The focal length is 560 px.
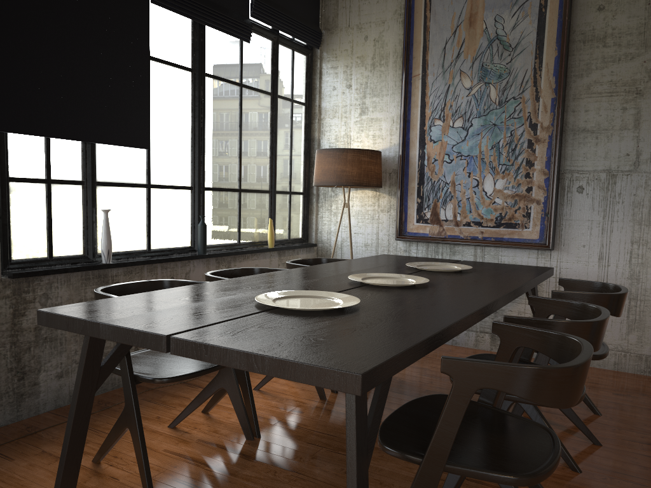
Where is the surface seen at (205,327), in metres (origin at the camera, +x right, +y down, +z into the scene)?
(-0.48, 0.26, 2.24)

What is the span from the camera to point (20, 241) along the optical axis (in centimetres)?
377

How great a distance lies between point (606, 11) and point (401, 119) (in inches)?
83.2

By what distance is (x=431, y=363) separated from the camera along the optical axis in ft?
17.6

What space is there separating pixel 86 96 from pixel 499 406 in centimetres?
342

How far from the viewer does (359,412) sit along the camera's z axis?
192 centimetres

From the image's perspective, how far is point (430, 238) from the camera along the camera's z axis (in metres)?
6.00

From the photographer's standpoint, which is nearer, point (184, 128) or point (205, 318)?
point (205, 318)

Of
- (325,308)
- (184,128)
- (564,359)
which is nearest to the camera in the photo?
(564,359)

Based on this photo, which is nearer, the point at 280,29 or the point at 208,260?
the point at 208,260

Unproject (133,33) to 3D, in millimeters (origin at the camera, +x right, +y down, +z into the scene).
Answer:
(-1474, -1750, 4318)

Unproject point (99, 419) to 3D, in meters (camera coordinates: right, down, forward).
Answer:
(-1.53, 1.07, 3.81)

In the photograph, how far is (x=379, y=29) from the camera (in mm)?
6251

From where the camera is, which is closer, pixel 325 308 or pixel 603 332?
pixel 325 308

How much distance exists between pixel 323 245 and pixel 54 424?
381 cm

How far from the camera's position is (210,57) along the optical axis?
5.18 m

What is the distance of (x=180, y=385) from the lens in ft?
14.9

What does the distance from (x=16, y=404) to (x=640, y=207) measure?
17.4 ft

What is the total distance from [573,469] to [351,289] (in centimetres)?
165

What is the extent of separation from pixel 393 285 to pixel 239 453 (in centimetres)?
137

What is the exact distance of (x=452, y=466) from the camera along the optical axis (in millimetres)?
2014

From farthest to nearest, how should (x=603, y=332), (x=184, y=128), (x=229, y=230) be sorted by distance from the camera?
1. (x=229, y=230)
2. (x=184, y=128)
3. (x=603, y=332)

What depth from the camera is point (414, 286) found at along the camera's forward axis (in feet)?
11.5
